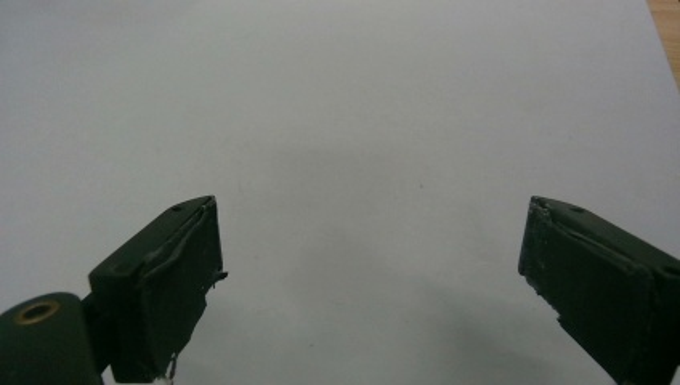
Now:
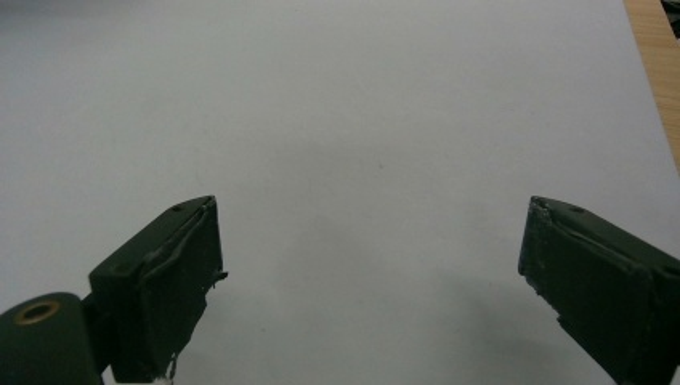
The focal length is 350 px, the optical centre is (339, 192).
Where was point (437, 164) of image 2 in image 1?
[475, 186]
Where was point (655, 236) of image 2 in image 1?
out of view
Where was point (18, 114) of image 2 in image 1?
[64, 120]
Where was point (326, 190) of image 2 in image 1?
[366, 207]
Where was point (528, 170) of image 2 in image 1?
[566, 196]
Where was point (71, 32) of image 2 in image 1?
[112, 40]
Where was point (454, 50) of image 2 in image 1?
[489, 72]
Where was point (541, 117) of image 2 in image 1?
[577, 143]
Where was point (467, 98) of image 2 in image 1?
[503, 121]
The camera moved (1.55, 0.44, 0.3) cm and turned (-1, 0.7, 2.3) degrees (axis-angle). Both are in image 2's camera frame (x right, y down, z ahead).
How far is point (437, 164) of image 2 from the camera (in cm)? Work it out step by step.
Same point in image 1: (475, 186)
Lens distortion: small
With the camera's turn undone = (475, 186) rotated by (1, -0.7, -2.3) degrees = (470, 175)
Disparity in x = 470 - 437 = 33 px
Pixels from centre = 470 - 339 = 131 px
Depth = (focal length × move right - pixels from centre × move ahead) / disparity = (350 × 1.55 - 131 × 0.3) / 33 = (542.5 - 39.3) / 33 = 503.2 / 33 = 15.2 cm
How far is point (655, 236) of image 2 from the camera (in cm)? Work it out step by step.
Same point in image 1: out of view, so can't triangulate
Depth by eye ≈ 12.8 cm
